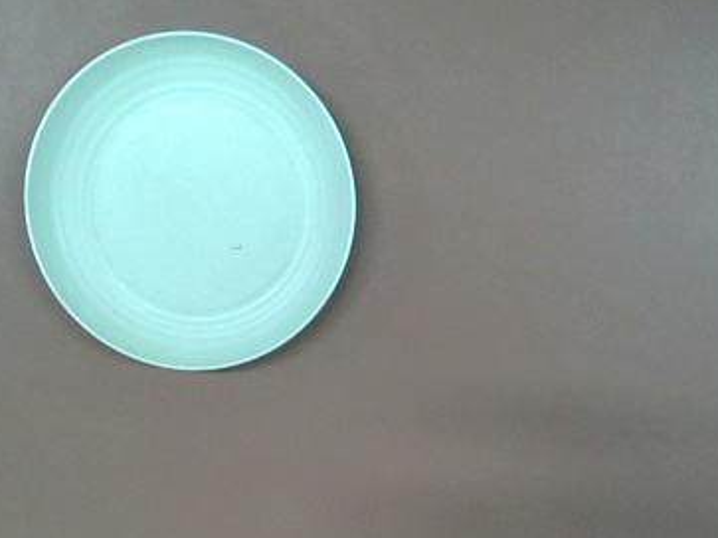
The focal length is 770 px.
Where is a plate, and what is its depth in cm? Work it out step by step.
Location: (190, 182)
Edge pixels: (189, 32), (189, 368)
Size in the image = 368 − 32 = 336 px
Real size ≈ 23.0 cm
Distance from the camera = focal length × real size / size in the image = 770 × 23.0 / 336 = 52.7 cm
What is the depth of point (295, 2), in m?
0.518
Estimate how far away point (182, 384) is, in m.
0.577
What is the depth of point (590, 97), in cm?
52.8
